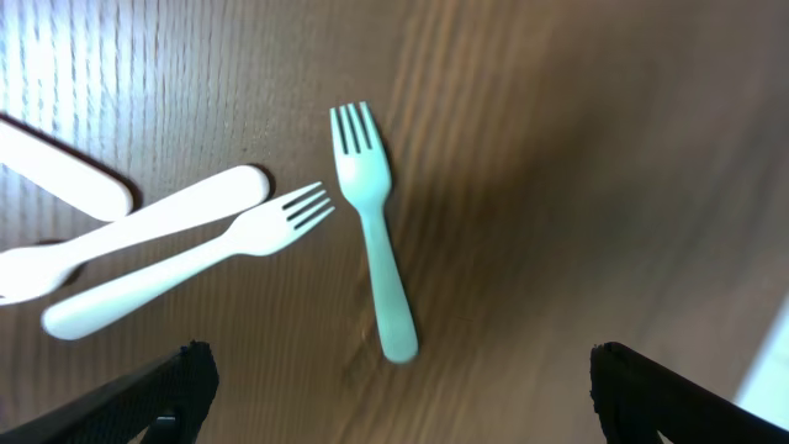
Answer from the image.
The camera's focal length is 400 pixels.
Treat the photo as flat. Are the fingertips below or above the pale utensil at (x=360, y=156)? In the photo, the fingertips are below the pale utensil at (x=360, y=156).
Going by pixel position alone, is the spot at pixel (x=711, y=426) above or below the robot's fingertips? In the image, the spot at pixel (x=711, y=426) is below the robot's fingertips.
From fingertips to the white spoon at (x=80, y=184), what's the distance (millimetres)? I'd put it at 187 millimeters.
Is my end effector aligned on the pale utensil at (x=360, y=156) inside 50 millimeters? yep
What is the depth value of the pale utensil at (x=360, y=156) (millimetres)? About 209 millimeters from the camera.
